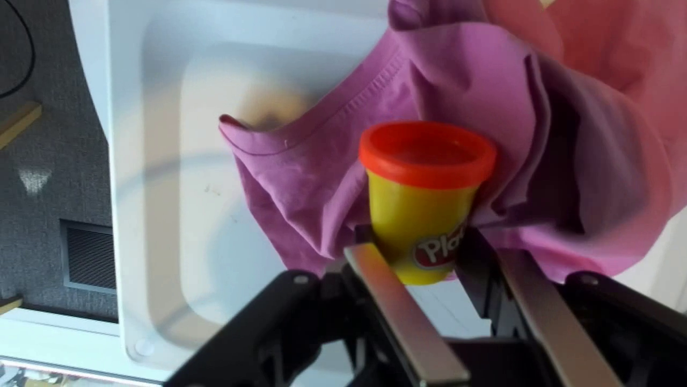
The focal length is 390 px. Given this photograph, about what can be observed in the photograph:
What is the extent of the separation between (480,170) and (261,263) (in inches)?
6.75

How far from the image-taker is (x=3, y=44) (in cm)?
111.3

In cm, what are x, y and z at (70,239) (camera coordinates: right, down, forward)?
(-88.7, 14.1, 127.1)

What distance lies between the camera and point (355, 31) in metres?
0.218

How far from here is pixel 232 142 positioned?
21.7cm

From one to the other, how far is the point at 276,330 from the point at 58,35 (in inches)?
53.24

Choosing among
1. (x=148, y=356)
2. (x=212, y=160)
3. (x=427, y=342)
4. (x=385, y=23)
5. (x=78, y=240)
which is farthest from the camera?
(x=78, y=240)

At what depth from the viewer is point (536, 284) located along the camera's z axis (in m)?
0.112

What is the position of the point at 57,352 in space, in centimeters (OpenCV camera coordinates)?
(-101.2, 54.9, 138.3)

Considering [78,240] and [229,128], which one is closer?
[229,128]

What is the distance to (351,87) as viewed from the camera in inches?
8.23

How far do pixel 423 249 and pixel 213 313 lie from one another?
0.187 m

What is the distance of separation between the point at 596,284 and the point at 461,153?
0.061 metres

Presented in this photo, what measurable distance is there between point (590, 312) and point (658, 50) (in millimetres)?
153

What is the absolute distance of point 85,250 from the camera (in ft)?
4.197

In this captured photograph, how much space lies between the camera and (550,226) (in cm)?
16.3

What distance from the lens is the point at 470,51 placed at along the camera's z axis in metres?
0.157

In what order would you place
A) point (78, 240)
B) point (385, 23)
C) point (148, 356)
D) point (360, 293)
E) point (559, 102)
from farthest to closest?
1. point (78, 240)
2. point (148, 356)
3. point (385, 23)
4. point (559, 102)
5. point (360, 293)

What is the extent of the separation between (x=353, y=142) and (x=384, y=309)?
0.133 m

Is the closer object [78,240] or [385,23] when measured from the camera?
[385,23]

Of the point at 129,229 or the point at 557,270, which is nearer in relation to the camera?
the point at 557,270

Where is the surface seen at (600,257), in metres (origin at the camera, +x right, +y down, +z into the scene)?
(0.103, 0.025, 0.159)

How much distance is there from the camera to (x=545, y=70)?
0.490 ft
